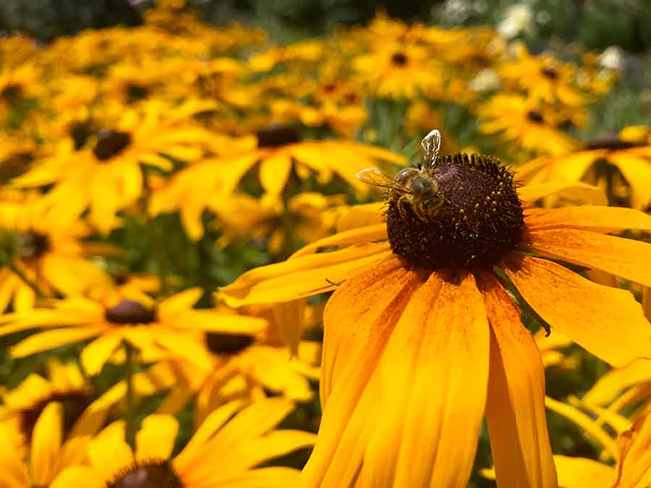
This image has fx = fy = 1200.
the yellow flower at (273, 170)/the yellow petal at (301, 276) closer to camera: yellow petal
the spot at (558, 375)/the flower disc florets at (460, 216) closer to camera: flower disc florets at (460, 216)
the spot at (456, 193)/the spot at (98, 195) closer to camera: spot at (456, 193)
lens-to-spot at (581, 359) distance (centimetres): 30.0
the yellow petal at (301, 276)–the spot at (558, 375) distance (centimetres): 13.1
